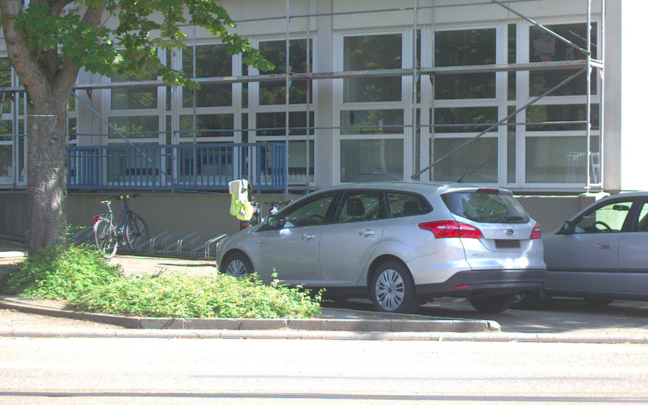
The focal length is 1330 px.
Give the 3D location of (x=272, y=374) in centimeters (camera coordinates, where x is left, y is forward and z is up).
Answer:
(40, 1015, -130)

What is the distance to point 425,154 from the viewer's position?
74.8 feet

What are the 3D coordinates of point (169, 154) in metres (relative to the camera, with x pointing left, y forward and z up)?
(3.15, 27.24, 0.97)

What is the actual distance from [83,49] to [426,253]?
4.95 m

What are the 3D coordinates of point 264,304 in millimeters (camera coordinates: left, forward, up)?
(593, 13291, -1013)

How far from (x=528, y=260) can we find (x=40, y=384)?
251 inches

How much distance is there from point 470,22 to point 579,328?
35.2 ft

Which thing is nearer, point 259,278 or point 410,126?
point 259,278

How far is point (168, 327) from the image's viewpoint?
12954mm

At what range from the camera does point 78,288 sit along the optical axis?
613 inches

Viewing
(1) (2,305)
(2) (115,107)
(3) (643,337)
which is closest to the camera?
(3) (643,337)

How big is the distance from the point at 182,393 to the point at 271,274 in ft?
22.3

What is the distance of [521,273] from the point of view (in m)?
14.1

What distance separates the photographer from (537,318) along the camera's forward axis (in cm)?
1466

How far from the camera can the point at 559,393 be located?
9.08 meters

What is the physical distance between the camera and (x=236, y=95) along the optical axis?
3066 cm

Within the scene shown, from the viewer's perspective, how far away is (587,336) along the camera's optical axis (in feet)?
41.3

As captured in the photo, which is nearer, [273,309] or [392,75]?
[273,309]

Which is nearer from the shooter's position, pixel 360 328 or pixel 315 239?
pixel 360 328

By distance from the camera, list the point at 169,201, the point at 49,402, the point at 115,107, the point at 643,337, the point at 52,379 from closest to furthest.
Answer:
1. the point at 49,402
2. the point at 52,379
3. the point at 643,337
4. the point at 169,201
5. the point at 115,107

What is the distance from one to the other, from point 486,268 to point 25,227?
14.9 metres

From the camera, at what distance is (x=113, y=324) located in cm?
1340

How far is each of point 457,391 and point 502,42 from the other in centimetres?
1857
